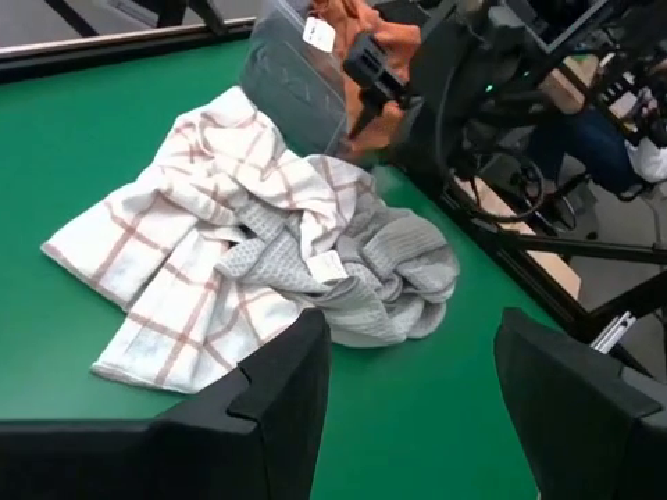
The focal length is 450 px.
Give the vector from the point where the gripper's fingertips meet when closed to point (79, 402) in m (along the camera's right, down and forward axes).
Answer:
(-0.211, 0.096, 0.247)

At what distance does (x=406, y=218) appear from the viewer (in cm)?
59.1

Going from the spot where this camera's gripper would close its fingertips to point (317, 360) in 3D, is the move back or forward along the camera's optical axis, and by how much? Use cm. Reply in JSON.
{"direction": "back", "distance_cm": 2.2}

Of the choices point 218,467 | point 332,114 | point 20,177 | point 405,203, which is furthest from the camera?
point 405,203

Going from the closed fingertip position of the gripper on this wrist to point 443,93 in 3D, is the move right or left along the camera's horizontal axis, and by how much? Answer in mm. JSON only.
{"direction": "right", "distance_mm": 63}

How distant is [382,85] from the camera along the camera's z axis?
1.380 feet

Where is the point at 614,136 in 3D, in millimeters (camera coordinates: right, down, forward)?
(1372, -553, 2077)

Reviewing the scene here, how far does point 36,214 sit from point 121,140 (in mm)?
127

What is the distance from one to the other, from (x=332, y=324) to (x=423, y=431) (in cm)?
16.1

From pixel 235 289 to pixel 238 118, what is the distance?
211 millimetres

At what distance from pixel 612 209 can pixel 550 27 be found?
385.7 cm

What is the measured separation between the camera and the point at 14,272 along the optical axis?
382 millimetres

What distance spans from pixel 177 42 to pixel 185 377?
46.6 cm

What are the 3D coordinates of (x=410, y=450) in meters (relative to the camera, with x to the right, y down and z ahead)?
(0.081, 0.211, 0.462)

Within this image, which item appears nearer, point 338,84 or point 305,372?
point 305,372

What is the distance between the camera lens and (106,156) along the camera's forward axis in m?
0.485

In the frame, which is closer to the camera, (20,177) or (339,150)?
(20,177)

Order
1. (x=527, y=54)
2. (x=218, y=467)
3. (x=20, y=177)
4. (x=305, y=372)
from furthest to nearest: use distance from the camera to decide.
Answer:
1. (x=20, y=177)
2. (x=527, y=54)
3. (x=305, y=372)
4. (x=218, y=467)

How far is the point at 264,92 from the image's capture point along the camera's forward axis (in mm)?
617

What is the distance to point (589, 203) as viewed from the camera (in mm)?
3302

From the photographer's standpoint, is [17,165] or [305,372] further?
[17,165]

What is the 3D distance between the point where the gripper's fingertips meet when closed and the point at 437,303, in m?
0.439

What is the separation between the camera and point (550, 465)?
0.075m

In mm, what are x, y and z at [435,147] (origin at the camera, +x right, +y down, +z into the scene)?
(88, -88, 380)

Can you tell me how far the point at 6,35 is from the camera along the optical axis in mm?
1612

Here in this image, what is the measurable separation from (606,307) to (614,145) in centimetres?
177.6

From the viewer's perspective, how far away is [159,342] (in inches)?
14.81
